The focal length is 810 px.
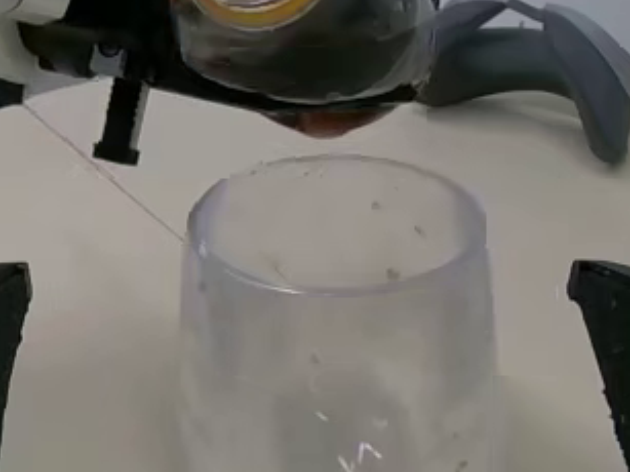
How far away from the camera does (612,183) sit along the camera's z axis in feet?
1.838

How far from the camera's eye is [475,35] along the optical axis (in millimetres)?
682

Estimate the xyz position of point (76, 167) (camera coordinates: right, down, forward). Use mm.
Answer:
(-184, -53, 607)

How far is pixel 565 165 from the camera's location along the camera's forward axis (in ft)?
1.917

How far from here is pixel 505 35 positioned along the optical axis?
0.668 metres

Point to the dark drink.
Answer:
[366, 29]

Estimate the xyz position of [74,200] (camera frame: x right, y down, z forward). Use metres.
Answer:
(-0.170, -0.025, 0.558)

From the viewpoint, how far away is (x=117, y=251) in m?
0.495

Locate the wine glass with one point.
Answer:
(337, 315)

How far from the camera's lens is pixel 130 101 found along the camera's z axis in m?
0.232

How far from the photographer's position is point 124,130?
0.240 m

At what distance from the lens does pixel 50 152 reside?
632mm
